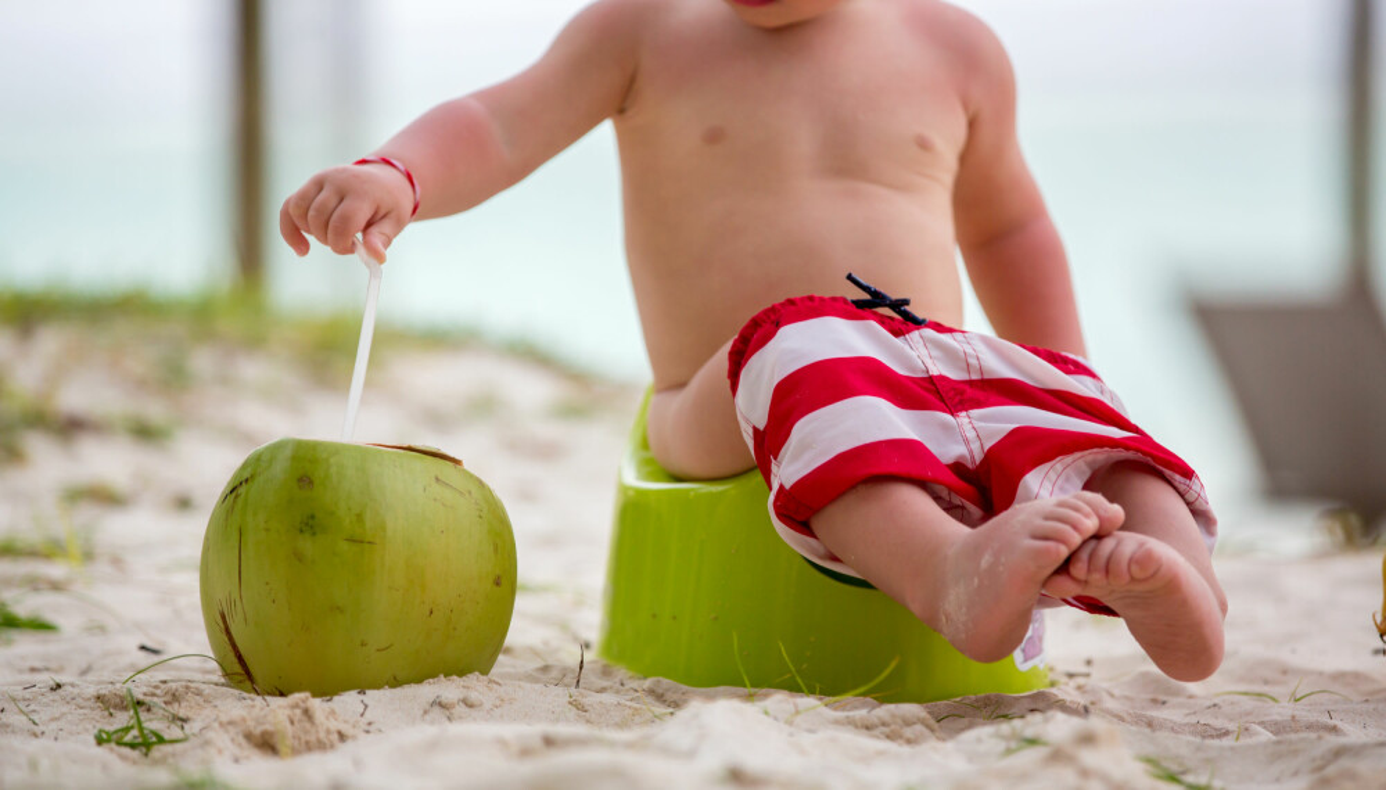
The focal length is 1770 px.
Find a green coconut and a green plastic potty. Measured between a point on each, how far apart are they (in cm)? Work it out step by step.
Green coconut: at (354, 570), depth: about 92.0 cm
Green plastic potty: at (764, 602), depth: about 105.0 cm
Difference across the image: about 22.1 cm
Depth difference = 105.0 - 92.0 = 13.0 cm
Straight-line distance = sqrt(difference across the image^2 + depth difference^2) = sqrt(22.1^2 + 13.0^2) = 25.6 cm
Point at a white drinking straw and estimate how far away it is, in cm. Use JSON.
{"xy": [363, 341], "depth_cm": 97.8}
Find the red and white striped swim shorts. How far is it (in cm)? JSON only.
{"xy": [925, 417], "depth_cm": 95.2}
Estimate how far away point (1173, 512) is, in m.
0.94
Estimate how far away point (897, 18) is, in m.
1.19
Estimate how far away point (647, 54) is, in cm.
115.9
